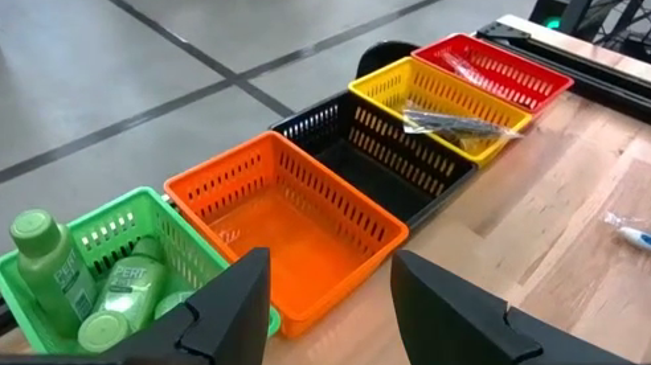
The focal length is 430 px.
Is the toothbrush to the gripper's left or to its right?
Answer:
right
left or right for the bottle @ (x=54, y=271)
Answer:
left
Tell me the sideways distance I'd have to cover to line up with the orange bin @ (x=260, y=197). I need it in mm. Count left as positive.
Answer:
42
Work out how far the bottle @ (x=54, y=271) is from the camera's viewpoint. I need it in mm.
Answer:
244
How far should the end effector advance along its axis to be level with the orange bin (mm)?
Answer:
272
